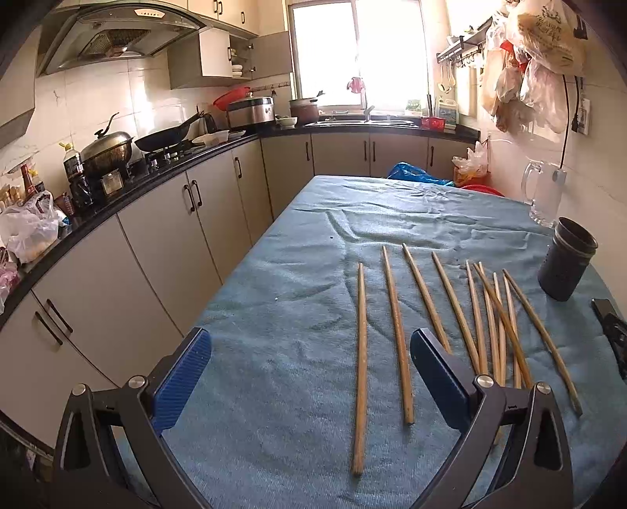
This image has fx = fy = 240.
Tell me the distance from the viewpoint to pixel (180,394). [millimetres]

Approximately 73 mm.

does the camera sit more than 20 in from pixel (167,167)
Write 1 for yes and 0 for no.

1

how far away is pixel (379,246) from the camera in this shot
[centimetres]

Approximately 34.1 cm.

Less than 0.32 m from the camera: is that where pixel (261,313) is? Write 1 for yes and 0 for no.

1

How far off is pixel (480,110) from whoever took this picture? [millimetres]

Approximately 957 mm.

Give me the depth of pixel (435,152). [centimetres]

Approximately 121.7 cm.

